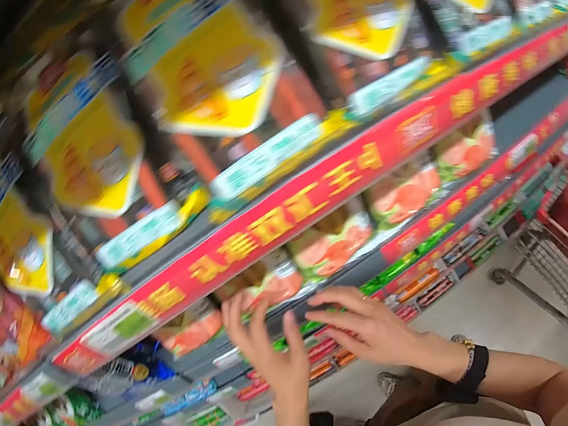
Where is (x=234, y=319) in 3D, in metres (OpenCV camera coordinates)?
(-0.066, 0.133, 0.379)

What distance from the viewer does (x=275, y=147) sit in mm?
213

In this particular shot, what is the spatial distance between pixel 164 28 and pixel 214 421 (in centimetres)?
102.5

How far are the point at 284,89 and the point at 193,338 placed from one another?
1.213 feet

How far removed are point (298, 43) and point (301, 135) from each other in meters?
0.07

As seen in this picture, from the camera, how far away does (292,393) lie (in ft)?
1.15

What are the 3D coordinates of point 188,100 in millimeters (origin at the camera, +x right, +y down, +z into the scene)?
(-63, -70, 186)

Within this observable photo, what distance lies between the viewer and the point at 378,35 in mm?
197

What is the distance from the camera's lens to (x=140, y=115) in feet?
0.63

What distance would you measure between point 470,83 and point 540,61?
134 mm

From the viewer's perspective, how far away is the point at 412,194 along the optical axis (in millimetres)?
419

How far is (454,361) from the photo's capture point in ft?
1.02

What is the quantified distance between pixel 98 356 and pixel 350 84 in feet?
1.09

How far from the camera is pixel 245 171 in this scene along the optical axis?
0.705 feet

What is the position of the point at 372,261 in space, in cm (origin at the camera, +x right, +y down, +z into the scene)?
(12.5, 7.0, 43.5)

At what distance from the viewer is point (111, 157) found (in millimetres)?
197

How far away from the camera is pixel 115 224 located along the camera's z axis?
0.711ft
